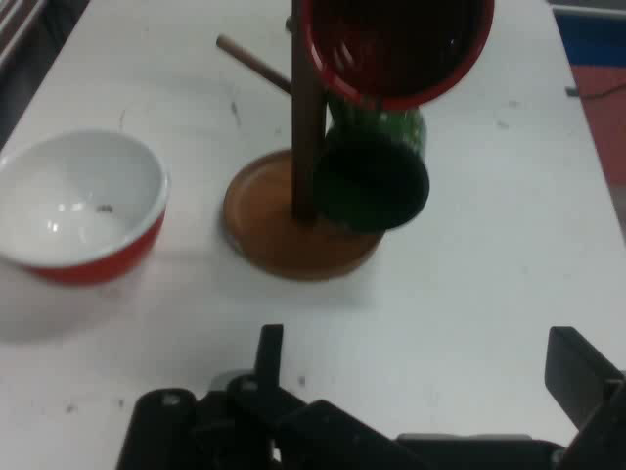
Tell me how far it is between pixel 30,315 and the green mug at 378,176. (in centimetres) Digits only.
29.2

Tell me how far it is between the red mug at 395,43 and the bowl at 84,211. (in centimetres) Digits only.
31.2

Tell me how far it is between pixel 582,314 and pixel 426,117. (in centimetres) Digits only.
26.4

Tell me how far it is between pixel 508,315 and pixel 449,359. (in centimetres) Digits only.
6.6

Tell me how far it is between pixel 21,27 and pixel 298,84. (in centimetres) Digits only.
62.1

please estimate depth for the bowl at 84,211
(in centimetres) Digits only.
52.7

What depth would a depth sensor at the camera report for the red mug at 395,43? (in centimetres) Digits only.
37.8

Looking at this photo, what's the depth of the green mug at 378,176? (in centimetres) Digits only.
45.2

